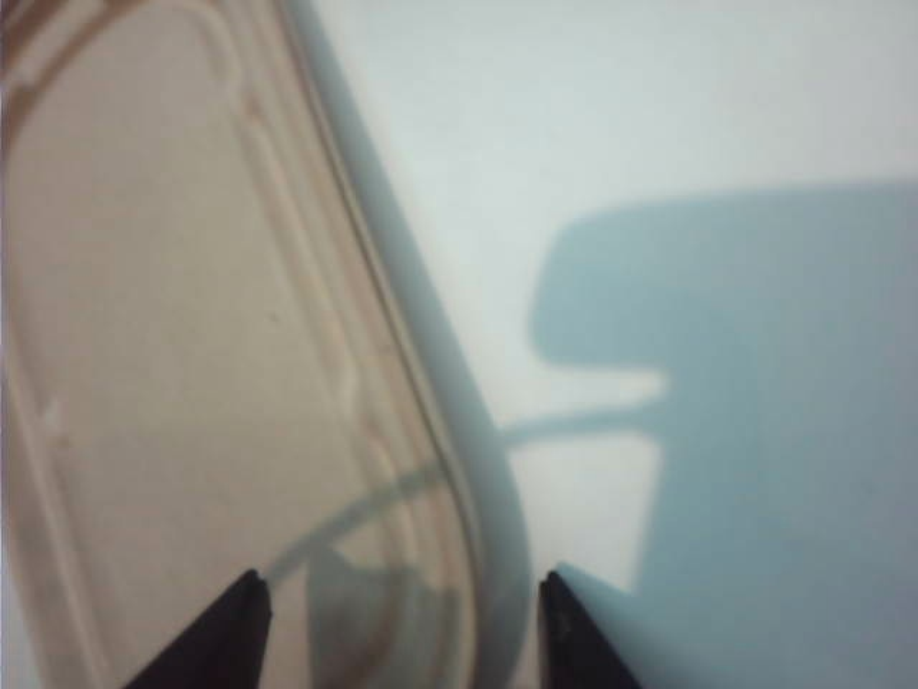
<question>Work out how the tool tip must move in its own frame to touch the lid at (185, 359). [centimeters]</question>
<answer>Left by 5.7 centimeters / up by 0.0 centimeters / forward by 6.2 centimeters</answer>
